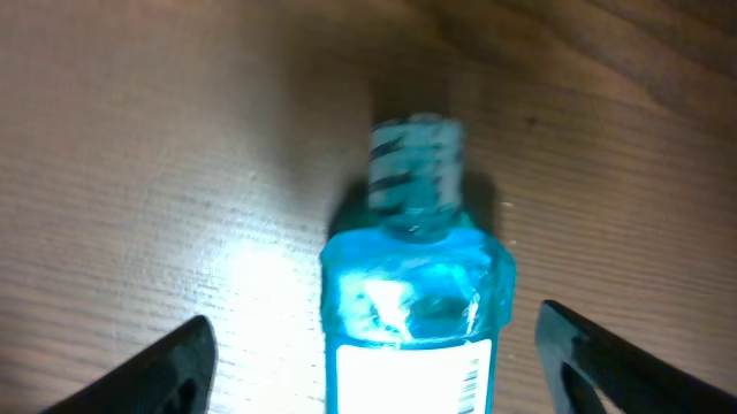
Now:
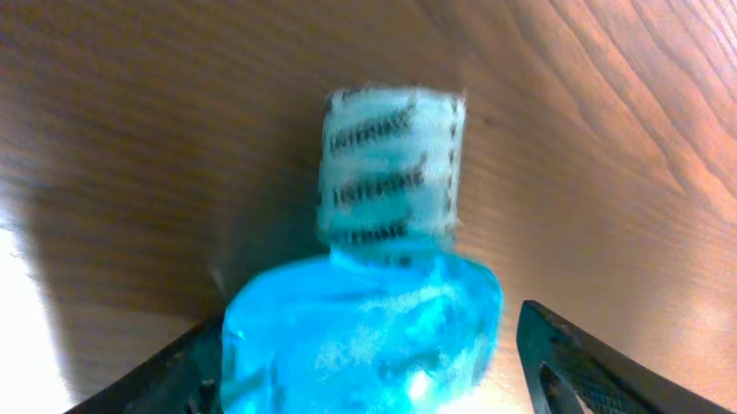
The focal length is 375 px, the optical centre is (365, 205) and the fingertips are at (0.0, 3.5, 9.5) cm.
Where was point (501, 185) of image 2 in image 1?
[552, 173]
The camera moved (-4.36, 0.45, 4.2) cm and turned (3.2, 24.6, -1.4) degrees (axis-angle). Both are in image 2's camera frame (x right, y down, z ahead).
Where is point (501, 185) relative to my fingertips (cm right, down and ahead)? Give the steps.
Same point in image 1: (552, 173)
Lens distortion: small
Corrected for the turn = (552, 173) rotated by (-3.2, -24.6, 1.4) degrees = (378, 199)
Parallax in x = 378 - 501 = -123 px
Pixels from centre = 378 - 365 = 13 px
Depth = (focal length * move right - pixels from centre * move ahead) / parallax = (375 * (-4.36) - 13 * 4.2) / (-123) = (-1635 - 54.6) / (-123) = -1689.6 / (-123) = 13.7 cm
Right of the camera = (x - centre x) * depth / focal length = (501 - 365) * 13.7 / 375 = 5.0 cm
Down from the camera = (y - centre y) * depth / focal length = (185 - 205) * 13.7 / 375 = -0.7 cm
Offset = (right, down, depth) - fingertips = (5.0, -0.7, 13.7) - (0.0, 3.5, 9.5) = (5.0, -4.2, 4.2) cm
Between the fingers? no
